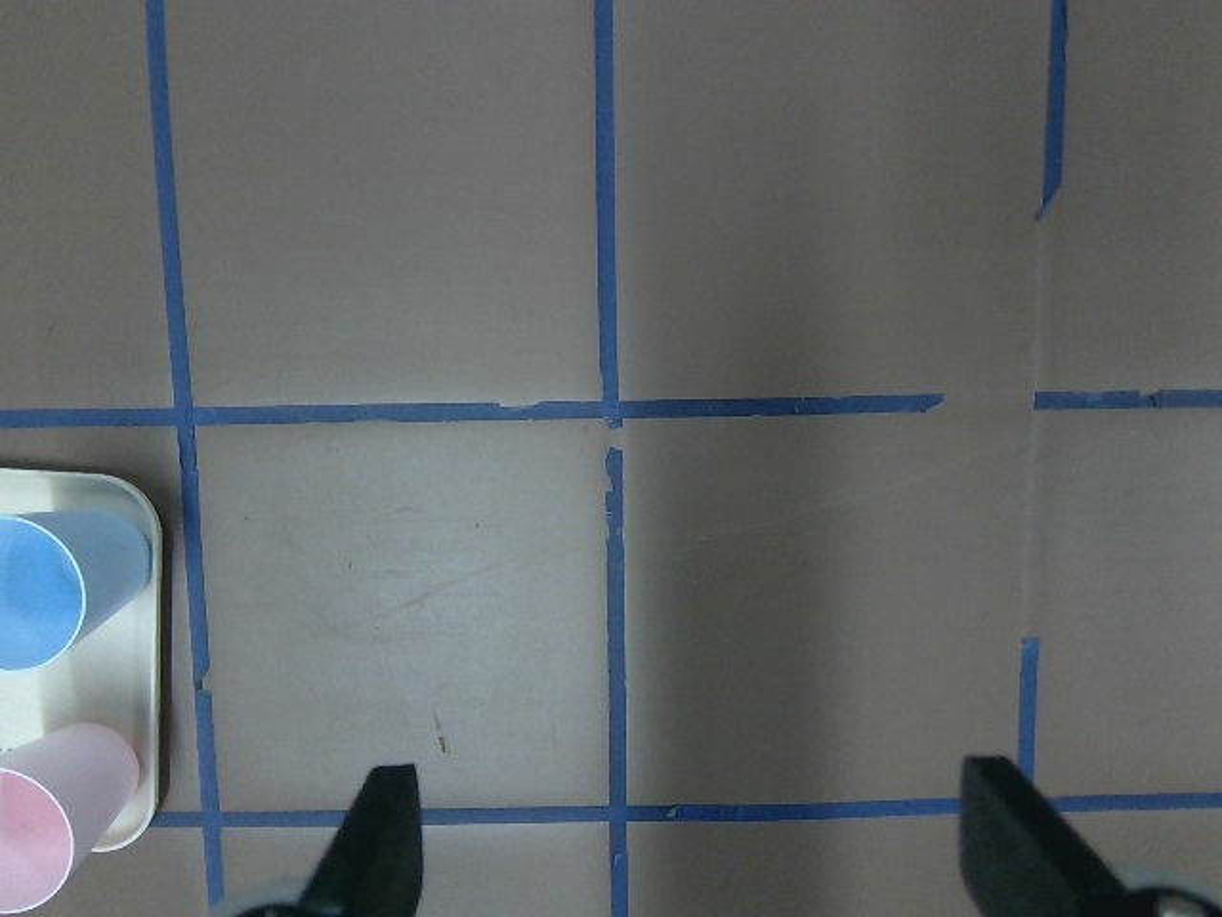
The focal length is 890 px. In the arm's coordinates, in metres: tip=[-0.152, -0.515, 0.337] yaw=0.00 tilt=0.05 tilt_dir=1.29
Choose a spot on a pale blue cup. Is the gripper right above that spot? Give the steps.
Pale blue cup: at (83, 545)
Going straight down, the gripper lands at: (635, 520)
Offset right in the image ≈ -0.273 m
Offset up in the image ≈ 0.002 m
Image right, in the arm's axes = (cos(yaw), sin(yaw)) = (cos(0.00), sin(0.00)) = (1.000, 0.000)
Image up, in the arm's axes = (-sin(yaw), cos(yaw)) = (0.000, 1.000)
Move = offset right × image right + offset up × image up = -0.273 × (1.000, 0.000) + 0.002 × (0.000, 1.000) = (-0.273, 0.002) m
New position = tip + move = (-0.152, -0.515) + (-0.273, 0.002) = (-0.425, -0.513) m
Length of the move = √((-0.273)² + 0.002²) = 0.273 m
Lined up (within 0.02 m)? 0.273 ≥ 0.02, so no
